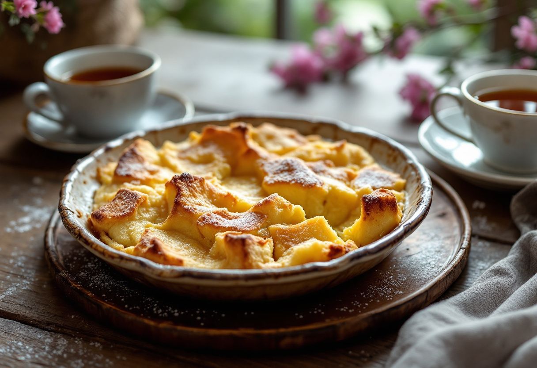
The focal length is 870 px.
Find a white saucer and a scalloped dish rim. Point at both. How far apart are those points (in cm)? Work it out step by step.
White saucer: pixel (87, 144), depth: about 82.0 cm
Scalloped dish rim: pixel (241, 273), depth: about 53.8 cm
Gap in the image plane: about 17.9 cm
Depth gap = 82.0 - 53.8 = 28.2 cm
Distance = sqrt(gap in the image plane^2 + depth gap^2) = sqrt(17.9^2 + 28.2^2) = 33.4 cm
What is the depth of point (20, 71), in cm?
98.2
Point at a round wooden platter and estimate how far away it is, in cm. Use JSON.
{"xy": [276, 317], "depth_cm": 56.9}
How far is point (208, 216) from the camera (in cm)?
59.7
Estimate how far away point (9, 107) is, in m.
0.949
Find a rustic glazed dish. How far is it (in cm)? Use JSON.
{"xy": [247, 280], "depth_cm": 53.8}
